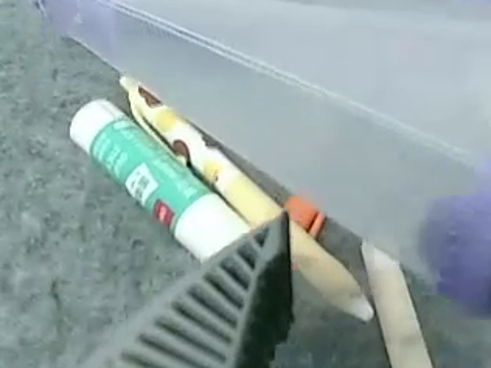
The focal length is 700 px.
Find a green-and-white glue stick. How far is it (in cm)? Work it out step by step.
Location: (202, 222)
Edge pixels: (137, 200), (175, 158)
Size in pixels = sqrt((175 - 137)^2 + (200 - 158)^2) = 57 px
Actual size: about 1.9 cm
Distance = focal length * actual size / size in pixels = 700 * 1.9 / 57 = 23.3 cm
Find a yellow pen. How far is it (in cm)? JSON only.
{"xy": [320, 267], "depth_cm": 22.7}
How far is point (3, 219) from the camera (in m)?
0.245
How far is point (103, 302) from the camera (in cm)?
22.8
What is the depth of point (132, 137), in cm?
25.4
